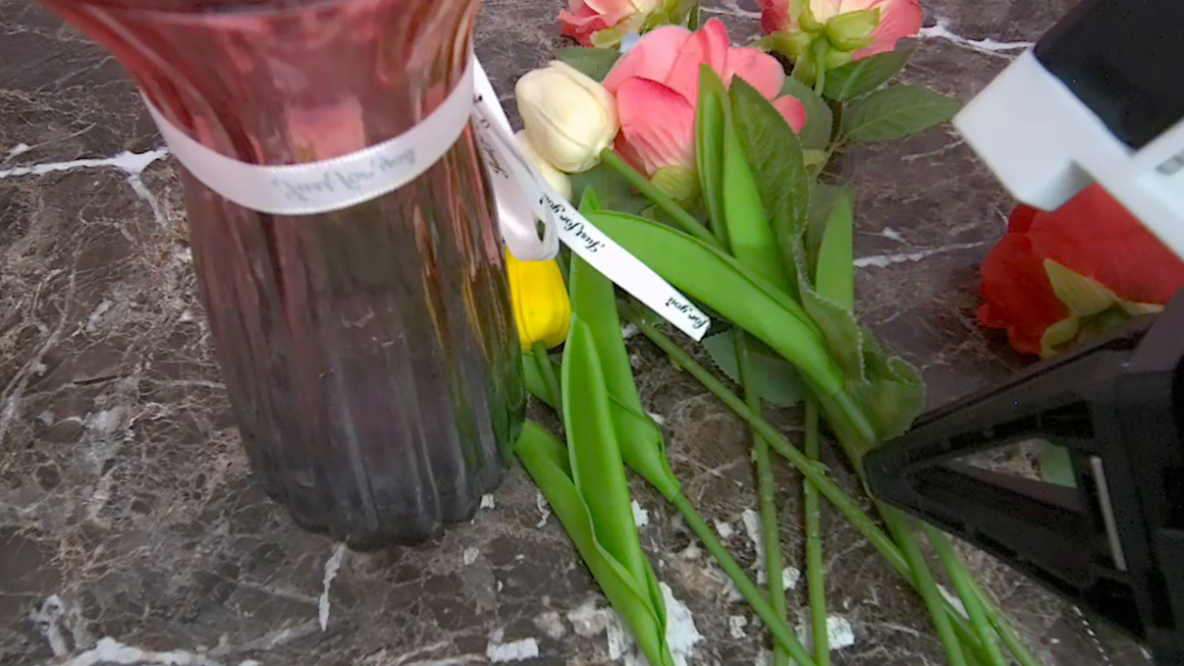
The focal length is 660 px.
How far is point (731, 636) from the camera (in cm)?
24.0
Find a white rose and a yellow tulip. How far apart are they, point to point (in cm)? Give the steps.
White rose: at (569, 114), depth ≈ 25.7 cm
Yellow tulip: at (537, 290), depth ≈ 26.3 cm
Offset across the image ≈ 6.5 cm
Depth offset = 26.3 - 25.7 = 0.6 cm
Total distance = sqrt(offset across the image^2 + depth offset^2) = sqrt(6.5^2 + 0.6^2) = 6.5 cm
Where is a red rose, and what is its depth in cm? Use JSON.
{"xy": [1081, 269], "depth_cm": 26.3}
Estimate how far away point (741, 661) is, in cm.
23.7
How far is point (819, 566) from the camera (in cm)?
24.7
